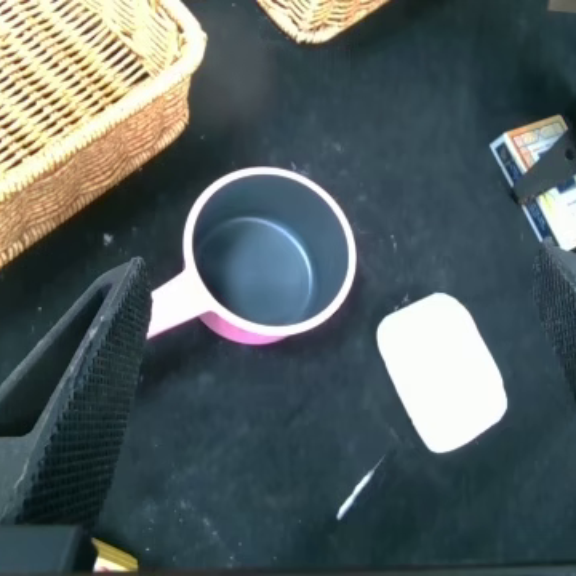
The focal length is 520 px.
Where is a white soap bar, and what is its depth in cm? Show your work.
Position in the image: (442, 368)
Edges: (410, 306), (475, 436)
Size in pixels = sqrt((475 - 410)^2 + (436 - 306)^2) = 145 px
Actual size ≈ 8.3 cm
Distance from the camera = focal length * actual size / size in pixels = 520 * 8.3 / 145 = 29.8 cm
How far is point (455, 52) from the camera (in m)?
0.398
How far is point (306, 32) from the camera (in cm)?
35.1
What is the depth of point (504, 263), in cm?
35.8
